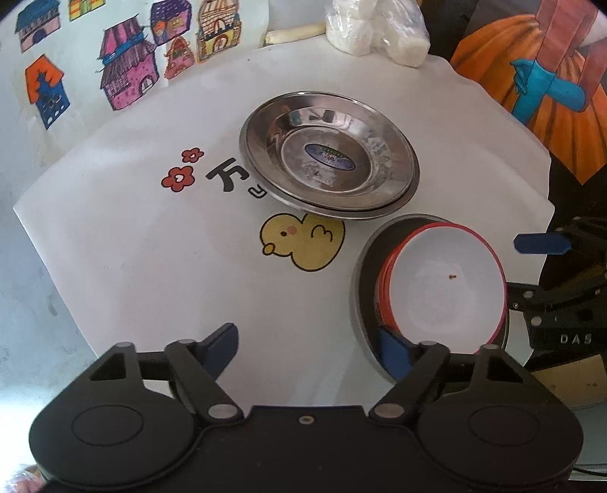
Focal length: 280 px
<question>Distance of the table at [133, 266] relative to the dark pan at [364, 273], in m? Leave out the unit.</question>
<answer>0.170</answer>
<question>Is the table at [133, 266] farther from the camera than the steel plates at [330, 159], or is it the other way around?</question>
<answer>steel plates</answer>
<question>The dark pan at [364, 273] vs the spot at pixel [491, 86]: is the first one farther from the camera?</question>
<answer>No.</answer>
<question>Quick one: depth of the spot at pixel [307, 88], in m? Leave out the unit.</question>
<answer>0.322</answer>
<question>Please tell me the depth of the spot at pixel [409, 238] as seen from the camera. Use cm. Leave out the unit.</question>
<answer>16.4</answer>
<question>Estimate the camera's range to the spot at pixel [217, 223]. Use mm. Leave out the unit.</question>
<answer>218</answer>
